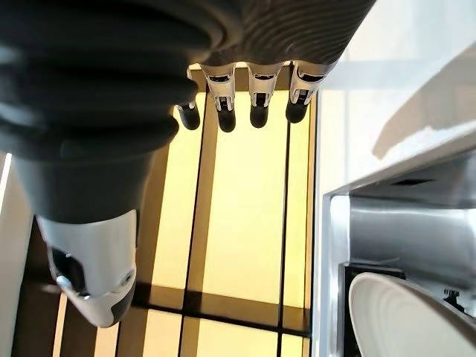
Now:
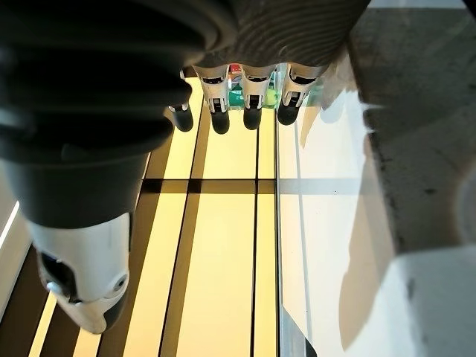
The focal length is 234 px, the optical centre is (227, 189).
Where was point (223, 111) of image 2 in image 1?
moved
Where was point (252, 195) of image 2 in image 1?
[285, 91]
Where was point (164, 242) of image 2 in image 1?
[182, 148]
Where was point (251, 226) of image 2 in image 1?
[282, 129]
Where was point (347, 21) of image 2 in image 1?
on the gripper
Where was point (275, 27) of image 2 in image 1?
on the gripper
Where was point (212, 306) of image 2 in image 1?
[237, 214]
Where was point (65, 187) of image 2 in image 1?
on the gripper
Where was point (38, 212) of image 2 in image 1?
on the gripper
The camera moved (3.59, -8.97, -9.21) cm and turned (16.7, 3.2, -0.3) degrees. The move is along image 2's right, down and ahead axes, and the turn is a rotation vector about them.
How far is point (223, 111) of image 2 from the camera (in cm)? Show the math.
In image 1: it moved, so can't triangulate
Depth by eye ≈ 14.9 cm
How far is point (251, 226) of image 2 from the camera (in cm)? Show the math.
In image 1: (282, 129)
Lens distortion: small
With the camera's turn undone = (282, 129) rotated by (-16.7, -3.2, 0.3) degrees = (267, 199)
Shift in y = 199 - 226 = -27 px
Pixels from centre = 199 - 189 = 10 px
Depth = (focal length * move down - pixels from centre * move ahead) / shift = (234 * (-8.97) - 10 * (-9.21)) / (-27) = (-2098.98 - (-92.1)) / (-27) = -2006.88 / (-27) = 74.3 cm
